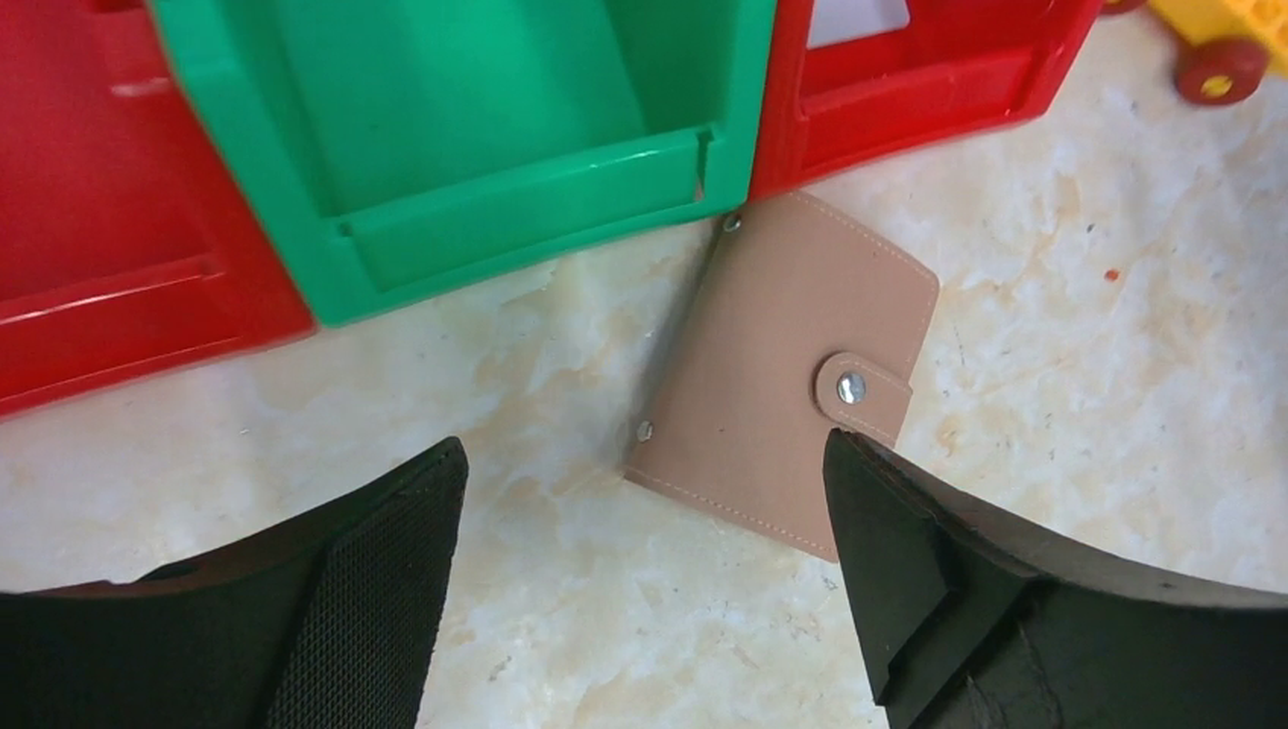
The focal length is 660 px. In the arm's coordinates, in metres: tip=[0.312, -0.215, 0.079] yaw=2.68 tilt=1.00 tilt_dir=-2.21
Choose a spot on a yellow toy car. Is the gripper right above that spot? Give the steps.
Yellow toy car: at (1232, 31)
Going straight down, the gripper lands at: (601, 444)
Gap right in the picture ≈ 0.253 m
Gap up in the picture ≈ 0.167 m
Picture right, in the arm's axes = (cos(yaw), sin(yaw)) = (cos(2.68), sin(2.68)) = (-0.895, 0.445)
Picture up, in the arm's axes = (-sin(yaw), cos(yaw)) = (-0.445, -0.895)
Move = gap right · picture right + gap up · picture up = 0.253 · (-0.895, 0.445) + 0.167 · (-0.445, -0.895) = (-0.301, -0.037) m
Target = tip + move = (0.312, -0.215) + (-0.301, -0.037) = (0.011, -0.252) m
Length of the move = √((-0.301)² + (-0.037)²) = 0.303 m
Lined up (within 0.02 m)? 0.303 ≥ 0.02, so no
